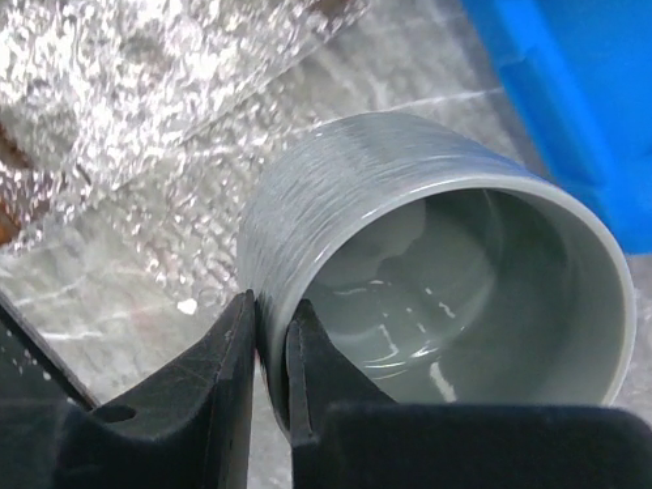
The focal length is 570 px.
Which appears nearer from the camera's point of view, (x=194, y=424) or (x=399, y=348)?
(x=194, y=424)

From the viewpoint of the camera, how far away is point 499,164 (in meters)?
0.133

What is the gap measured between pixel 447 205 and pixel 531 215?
42mm

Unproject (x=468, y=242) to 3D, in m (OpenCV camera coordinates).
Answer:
(0.050, -0.001, 0.201)

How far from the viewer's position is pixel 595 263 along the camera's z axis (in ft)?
0.474

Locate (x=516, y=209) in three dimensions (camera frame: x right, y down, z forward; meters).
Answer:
(0.058, -0.011, 0.176)

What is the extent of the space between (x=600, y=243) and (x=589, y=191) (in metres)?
0.155

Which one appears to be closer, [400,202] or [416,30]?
[400,202]

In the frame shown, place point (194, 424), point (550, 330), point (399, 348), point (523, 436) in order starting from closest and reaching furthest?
point (523, 436)
point (194, 424)
point (550, 330)
point (399, 348)

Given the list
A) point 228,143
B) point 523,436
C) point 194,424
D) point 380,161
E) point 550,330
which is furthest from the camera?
point 228,143

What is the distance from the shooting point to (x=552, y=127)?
27.1 cm

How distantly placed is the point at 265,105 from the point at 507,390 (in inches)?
7.05

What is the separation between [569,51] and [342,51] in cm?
12.1

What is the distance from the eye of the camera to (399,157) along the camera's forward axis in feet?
0.457

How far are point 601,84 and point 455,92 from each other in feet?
0.269

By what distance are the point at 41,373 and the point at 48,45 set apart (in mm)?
180

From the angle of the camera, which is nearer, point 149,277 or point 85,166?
point 85,166

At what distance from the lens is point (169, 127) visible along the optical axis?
21.6cm

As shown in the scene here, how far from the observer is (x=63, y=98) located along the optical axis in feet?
0.675

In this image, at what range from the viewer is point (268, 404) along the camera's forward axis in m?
0.328

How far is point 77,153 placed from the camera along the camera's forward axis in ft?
0.694

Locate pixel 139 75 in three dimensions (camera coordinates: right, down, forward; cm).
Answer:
(-7.1, -6.4, 20.9)

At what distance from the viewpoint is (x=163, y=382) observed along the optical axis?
0.286 ft
